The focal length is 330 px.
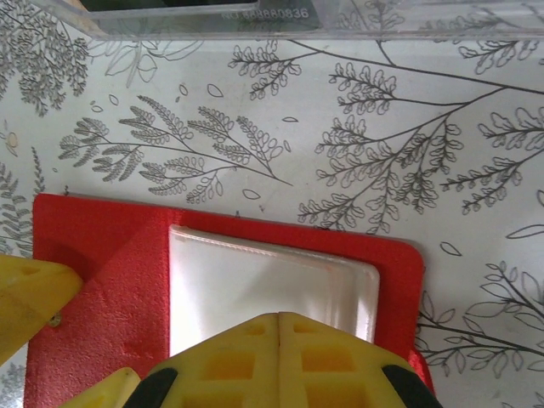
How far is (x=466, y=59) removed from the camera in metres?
0.08

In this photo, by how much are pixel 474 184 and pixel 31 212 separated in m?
0.19

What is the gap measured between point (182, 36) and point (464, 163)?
98mm

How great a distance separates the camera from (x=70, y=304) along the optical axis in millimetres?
153

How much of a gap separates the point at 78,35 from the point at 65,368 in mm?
153

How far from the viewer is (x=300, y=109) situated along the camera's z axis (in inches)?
3.95

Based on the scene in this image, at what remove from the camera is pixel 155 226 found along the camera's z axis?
126 millimetres

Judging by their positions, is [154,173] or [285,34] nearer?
[285,34]

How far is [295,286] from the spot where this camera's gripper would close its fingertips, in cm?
1.5

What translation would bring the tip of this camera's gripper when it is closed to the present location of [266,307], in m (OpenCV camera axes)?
(-0.004, -0.002, 0.015)

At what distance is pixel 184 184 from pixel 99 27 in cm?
7.4

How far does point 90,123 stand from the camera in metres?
0.14

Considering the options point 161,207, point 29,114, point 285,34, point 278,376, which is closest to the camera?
point 278,376

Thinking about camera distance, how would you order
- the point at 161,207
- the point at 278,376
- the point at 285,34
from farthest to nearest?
1. the point at 161,207
2. the point at 285,34
3. the point at 278,376

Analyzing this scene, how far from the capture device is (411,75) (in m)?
0.09

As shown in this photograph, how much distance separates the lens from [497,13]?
0.08 m

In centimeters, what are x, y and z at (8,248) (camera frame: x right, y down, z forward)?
(-14.2, 2.4, 17.5)

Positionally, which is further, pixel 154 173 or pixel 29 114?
pixel 29 114

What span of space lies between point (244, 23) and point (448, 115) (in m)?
0.06

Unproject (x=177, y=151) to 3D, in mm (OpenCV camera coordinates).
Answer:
(-36, -19, 121)

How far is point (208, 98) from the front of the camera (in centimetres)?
11.3

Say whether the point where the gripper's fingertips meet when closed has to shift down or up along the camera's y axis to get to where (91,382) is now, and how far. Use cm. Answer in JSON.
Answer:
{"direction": "down", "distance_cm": 4.8}

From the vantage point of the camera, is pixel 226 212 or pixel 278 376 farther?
pixel 226 212

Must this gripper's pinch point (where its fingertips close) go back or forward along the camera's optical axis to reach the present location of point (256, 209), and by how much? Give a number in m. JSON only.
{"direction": "forward", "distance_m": 0.017}

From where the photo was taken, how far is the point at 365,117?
9.3 centimetres

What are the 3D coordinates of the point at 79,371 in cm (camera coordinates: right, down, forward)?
(-9.3, 7.9, 15.6)

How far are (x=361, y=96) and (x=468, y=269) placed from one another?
0.06 m
